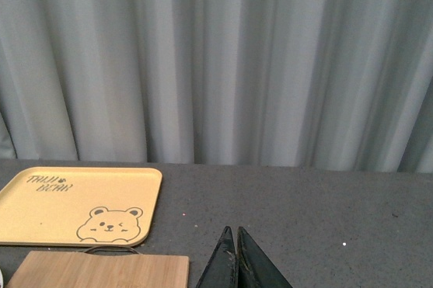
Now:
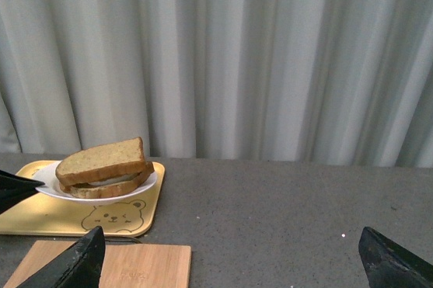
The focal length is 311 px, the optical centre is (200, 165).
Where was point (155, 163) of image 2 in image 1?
[152, 169]
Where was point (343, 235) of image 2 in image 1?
[344, 244]
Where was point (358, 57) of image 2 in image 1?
[358, 62]
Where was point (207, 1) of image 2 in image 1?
[205, 5]
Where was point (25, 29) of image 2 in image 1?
[19, 33]
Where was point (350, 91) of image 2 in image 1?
[350, 95]
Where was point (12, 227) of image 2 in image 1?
[6, 237]
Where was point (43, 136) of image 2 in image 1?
[39, 141]
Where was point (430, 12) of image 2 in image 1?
[431, 16]
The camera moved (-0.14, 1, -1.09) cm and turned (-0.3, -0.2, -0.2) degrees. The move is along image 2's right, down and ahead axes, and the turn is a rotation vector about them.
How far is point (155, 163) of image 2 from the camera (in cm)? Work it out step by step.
Same point in image 1: (152, 169)
Lens distortion: small
With the camera's turn undone = (152, 169) rotated by (0.3, 0.2, 0.2) degrees = (153, 167)
Parallax in y = 167 - 163 = 4 px, too small to triangulate
Depth ≈ 70.5 cm
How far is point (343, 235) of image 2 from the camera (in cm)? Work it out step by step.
Same point in image 1: (344, 244)
Lens distortion: small
With the camera's turn undone = (344, 244) rotated by (0.3, 0.2, 0.2) degrees = (345, 243)
Parallax in y = 243 - 235 = 8 px, too small to triangulate
Depth ≈ 50.4 cm
